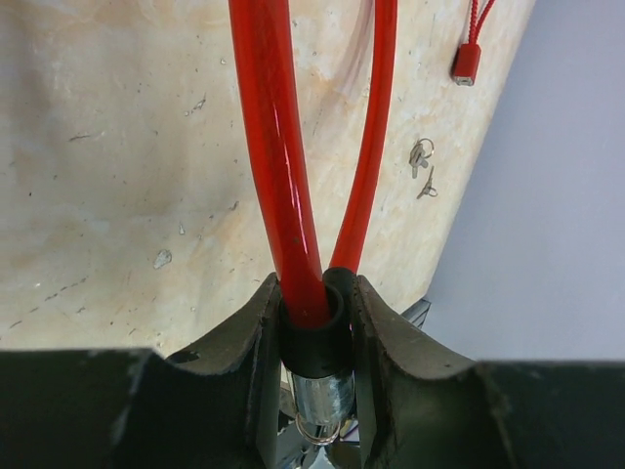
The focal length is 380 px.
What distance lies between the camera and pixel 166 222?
0.157 m

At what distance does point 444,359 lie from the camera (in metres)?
0.071

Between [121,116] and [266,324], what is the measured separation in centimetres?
8.7

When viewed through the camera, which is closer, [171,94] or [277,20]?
[277,20]

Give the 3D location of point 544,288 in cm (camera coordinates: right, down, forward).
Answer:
(38.5, 9.1, 64.2)

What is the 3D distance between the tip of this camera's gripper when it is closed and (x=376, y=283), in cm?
29.2

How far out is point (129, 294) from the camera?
0.155 m

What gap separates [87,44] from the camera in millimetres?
110

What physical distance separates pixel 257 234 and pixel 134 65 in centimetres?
10.8

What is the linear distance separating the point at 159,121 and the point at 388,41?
141 mm

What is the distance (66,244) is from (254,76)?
87 mm

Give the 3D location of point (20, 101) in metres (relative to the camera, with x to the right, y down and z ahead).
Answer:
(-0.080, -0.036, 0.102)

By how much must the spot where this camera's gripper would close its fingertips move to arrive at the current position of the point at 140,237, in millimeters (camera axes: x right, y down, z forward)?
(-71, -18, 1)

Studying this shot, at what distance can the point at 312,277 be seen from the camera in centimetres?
11.5

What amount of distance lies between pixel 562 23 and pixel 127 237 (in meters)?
0.726

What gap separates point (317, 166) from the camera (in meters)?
0.238

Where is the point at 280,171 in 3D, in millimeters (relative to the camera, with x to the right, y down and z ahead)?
(-10, -17, 101)

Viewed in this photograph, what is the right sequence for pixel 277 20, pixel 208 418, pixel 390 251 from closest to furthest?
pixel 208 418, pixel 277 20, pixel 390 251

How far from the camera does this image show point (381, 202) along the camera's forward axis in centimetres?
34.9

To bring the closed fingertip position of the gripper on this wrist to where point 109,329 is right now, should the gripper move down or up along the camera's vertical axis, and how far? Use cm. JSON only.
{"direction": "down", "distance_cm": 1.9}

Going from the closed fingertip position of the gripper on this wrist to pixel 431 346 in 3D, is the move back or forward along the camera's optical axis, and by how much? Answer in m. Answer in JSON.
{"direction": "back", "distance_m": 0.069}

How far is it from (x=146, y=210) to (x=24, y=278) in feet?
0.148

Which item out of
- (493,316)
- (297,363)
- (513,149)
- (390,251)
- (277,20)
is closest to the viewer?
(277,20)

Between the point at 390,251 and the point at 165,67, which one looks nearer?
the point at 165,67

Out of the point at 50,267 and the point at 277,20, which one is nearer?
the point at 277,20

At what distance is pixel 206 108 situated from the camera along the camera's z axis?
0.502ft

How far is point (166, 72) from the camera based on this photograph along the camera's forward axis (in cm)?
13.3
